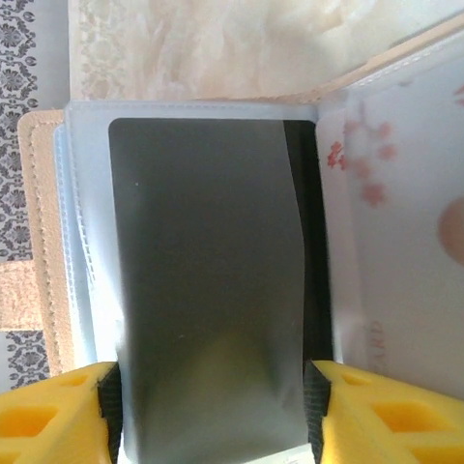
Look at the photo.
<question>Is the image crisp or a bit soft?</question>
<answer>A bit soft and grainy</answer>
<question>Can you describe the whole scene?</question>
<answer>An open card holder with a tan stitched cover and clear plastic sleeves lies on a pale, patterned surface. A dark card sits in one sleeve, and the sleeve on the right has a reddish floral print. The yellow fingers of a gripper with black pads reach in from the bottom of the view.</answer>
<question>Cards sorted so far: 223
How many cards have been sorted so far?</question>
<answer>So far, 223 cards have been sorted.</answer>
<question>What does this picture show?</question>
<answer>A yellow gripper is positioned over an open card holder with a dark card in a clear plastic sleeve.</answer>
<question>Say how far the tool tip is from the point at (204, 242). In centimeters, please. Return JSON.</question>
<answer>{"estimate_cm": 3.5}</answer>
